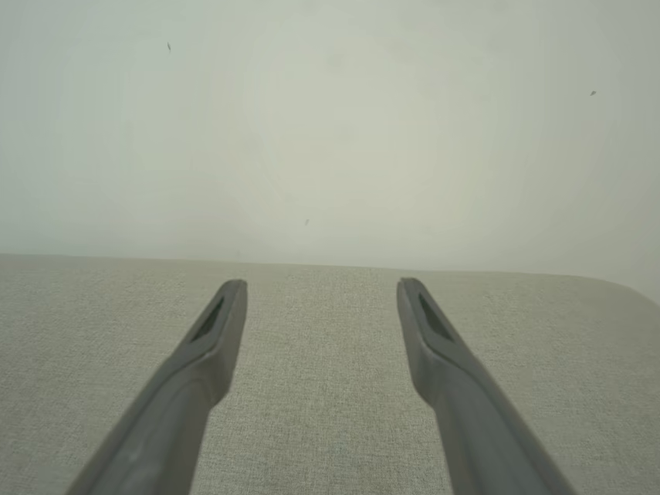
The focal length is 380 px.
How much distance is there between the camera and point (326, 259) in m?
0.625

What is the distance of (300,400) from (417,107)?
0.413 metres

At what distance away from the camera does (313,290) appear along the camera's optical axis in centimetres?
39.7

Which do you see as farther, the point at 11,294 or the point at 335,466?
the point at 11,294

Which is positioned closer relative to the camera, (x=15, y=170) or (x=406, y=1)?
(x=406, y=1)

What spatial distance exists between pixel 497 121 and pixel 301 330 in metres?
0.398

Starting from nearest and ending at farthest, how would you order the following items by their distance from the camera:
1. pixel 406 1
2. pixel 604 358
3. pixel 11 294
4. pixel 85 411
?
1. pixel 85 411
2. pixel 604 358
3. pixel 11 294
4. pixel 406 1

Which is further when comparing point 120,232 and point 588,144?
point 120,232

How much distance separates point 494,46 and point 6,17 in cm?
65.7

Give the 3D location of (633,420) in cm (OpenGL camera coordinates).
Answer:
(21.6, -12.3, -25.9)

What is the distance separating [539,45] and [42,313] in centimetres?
63.6

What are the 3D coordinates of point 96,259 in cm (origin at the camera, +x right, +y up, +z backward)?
(-28.7, -1.5, -46.2)

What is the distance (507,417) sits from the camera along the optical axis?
2.53 inches

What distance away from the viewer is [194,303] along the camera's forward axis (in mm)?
366

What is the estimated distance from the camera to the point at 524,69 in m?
0.485

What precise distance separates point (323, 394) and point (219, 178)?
0.406 m

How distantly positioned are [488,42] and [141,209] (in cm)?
56.0

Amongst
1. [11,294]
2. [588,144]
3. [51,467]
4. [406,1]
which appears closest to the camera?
[51,467]

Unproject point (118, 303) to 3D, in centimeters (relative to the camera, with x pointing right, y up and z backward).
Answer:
(-20.4, -5.5, -36.3)

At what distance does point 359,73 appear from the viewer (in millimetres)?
500

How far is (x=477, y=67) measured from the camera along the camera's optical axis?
487 mm

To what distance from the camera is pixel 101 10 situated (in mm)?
486

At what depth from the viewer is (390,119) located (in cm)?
52.2
